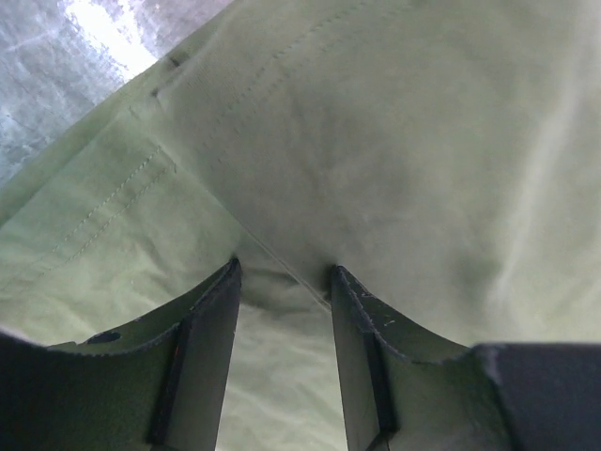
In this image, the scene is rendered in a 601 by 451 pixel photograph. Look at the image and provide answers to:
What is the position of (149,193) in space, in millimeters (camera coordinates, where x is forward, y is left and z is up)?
(131, 54, 12)

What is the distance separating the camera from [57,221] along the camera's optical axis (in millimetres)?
133

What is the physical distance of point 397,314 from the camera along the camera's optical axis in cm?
9.4

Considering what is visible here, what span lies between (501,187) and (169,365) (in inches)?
4.95

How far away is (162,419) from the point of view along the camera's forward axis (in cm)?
7.0

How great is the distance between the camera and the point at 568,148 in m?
0.131

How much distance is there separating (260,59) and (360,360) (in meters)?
0.089

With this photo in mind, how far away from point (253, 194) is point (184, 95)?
0.040 meters

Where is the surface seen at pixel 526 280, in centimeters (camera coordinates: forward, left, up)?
(16.1, -10.0, -2.3)

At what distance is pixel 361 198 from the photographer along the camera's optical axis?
5.41 inches

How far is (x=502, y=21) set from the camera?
0.109 metres

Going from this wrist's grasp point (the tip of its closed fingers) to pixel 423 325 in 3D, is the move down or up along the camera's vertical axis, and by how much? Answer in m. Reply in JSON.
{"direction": "down", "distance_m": 0.027}

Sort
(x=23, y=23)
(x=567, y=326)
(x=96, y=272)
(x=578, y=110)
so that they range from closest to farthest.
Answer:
(x=23, y=23) → (x=578, y=110) → (x=96, y=272) → (x=567, y=326)

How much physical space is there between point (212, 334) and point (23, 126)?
3.59 inches

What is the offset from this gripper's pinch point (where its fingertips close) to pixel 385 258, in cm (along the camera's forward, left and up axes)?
(0.2, -4.1, 0.5)

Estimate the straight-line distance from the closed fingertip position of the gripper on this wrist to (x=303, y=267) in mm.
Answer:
8

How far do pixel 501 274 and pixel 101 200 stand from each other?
162 millimetres

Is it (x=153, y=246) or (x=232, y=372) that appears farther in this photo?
(x=232, y=372)

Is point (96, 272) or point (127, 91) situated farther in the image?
point (96, 272)

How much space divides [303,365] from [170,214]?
3.95 inches

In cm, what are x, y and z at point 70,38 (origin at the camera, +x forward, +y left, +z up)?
(10.5, 6.6, 5.5)

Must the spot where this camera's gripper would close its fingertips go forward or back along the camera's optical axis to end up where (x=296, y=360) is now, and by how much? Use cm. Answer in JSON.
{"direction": "forward", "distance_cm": 3.2}

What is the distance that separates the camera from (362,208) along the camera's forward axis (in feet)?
0.457

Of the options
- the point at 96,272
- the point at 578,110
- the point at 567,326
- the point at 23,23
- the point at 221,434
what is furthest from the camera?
the point at 221,434

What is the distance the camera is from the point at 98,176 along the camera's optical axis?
12.6 cm

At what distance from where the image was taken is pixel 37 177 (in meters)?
0.125

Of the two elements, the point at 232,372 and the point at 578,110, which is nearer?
the point at 578,110
